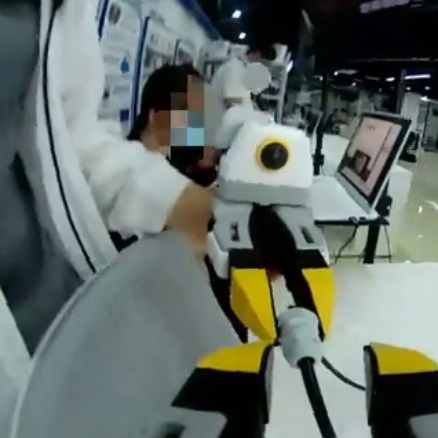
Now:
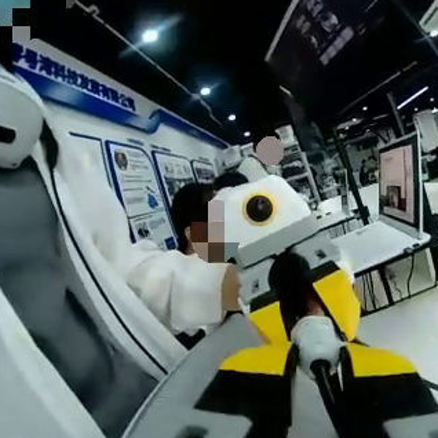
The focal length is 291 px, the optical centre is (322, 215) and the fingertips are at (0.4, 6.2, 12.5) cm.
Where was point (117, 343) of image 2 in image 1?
[53, 227]
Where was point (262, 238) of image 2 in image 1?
[256, 184]
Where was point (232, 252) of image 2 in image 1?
[218, 180]
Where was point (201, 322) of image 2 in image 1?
[138, 228]
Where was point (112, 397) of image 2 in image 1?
[36, 291]
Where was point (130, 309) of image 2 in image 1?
[76, 192]
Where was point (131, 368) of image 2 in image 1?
[60, 259]
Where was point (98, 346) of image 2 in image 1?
[31, 224]
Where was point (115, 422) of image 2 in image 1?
[34, 321]
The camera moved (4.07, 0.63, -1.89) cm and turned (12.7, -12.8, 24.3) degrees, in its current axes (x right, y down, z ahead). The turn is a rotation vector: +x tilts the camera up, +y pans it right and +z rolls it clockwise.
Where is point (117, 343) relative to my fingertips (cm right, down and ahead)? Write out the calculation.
In image 1: (53, 227)
Lens distortion: too large to triangulate
Depth: about 22.2 cm
Right of the camera: about -21.0 cm
Down from the camera: about 13.1 cm
Offset = (right, down, depth) - fingertips = (-21.0, 13.1, 22.2) - (0.4, 6.2, 12.5) = (-21.4, 6.9, 9.7) cm
If I closed now, would that point be between the fingertips? no
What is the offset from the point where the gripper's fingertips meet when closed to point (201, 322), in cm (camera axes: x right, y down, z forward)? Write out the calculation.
In image 1: (138, 228)
Lens distortion: too large to triangulate
Depth: about 32.8 cm
Right of the camera: about -15.2 cm
Down from the camera: about 13.6 cm
Offset = (right, down, depth) - fingertips = (-15.2, 13.6, 32.8) - (0.4, 6.2, 12.5) = (-15.6, 7.4, 20.3) cm
If I closed now, would that point be between the fingertips? no
